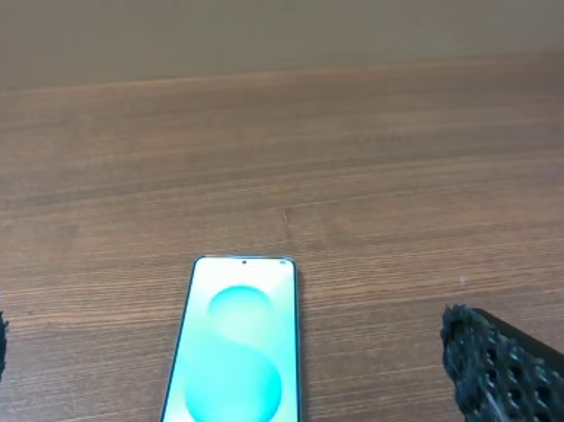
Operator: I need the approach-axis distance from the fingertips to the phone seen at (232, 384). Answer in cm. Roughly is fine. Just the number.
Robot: 10
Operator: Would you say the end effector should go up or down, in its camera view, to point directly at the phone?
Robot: down
